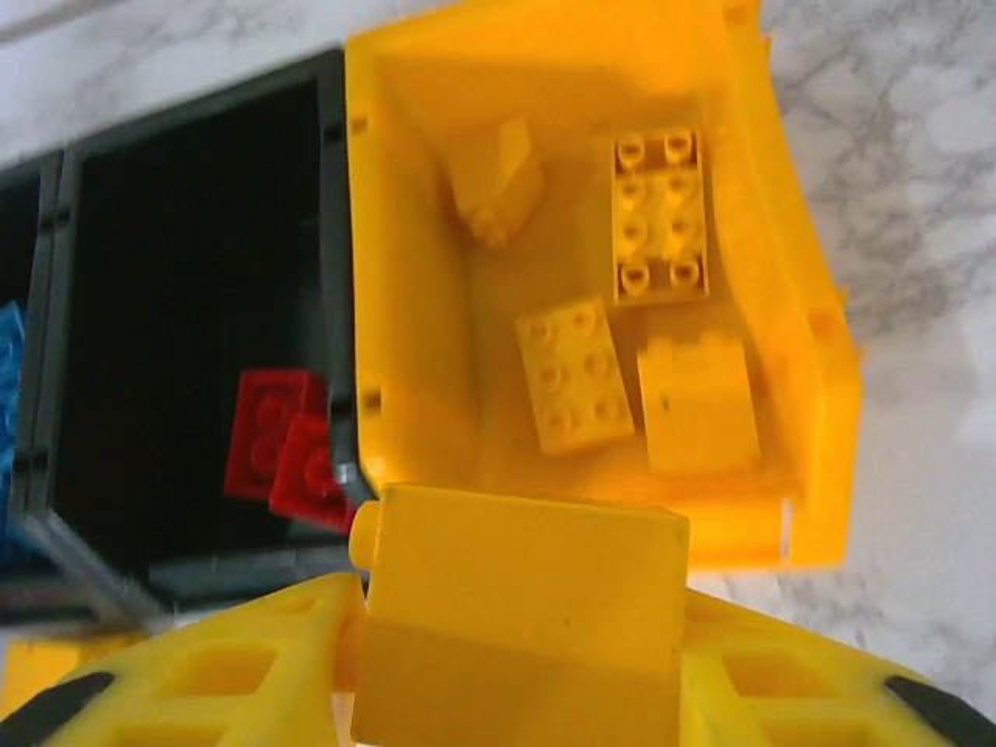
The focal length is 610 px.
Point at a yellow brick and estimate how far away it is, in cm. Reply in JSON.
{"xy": [522, 601], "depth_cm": 7.1}
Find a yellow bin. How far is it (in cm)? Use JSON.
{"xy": [813, 388], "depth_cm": 14.1}
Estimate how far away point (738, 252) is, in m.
0.179
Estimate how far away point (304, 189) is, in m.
0.260
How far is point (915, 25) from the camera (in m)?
0.224
